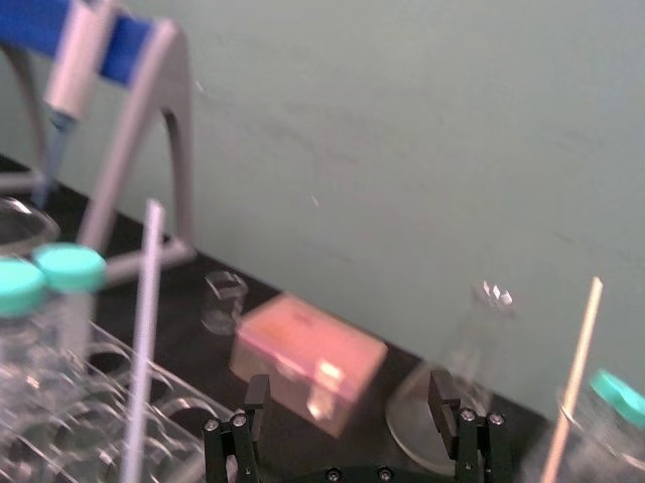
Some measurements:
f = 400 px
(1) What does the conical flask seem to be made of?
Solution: It seems to be made of clear glass.
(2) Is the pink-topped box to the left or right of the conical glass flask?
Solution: Left
(3) Between point (x=526, y=225) and point (x=287, y=359), which is further from where the shot was taken?
Solution: point (x=526, y=225)
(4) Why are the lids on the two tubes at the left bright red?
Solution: They aren't red; they're teal.
(5) Looking at this photo, is point (x=139, y=185) farther from the camera than the rod at (x=144, y=352)? Reply YES or NO.
Solution: YES.
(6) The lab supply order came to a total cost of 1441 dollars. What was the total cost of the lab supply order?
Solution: 1441 dollars
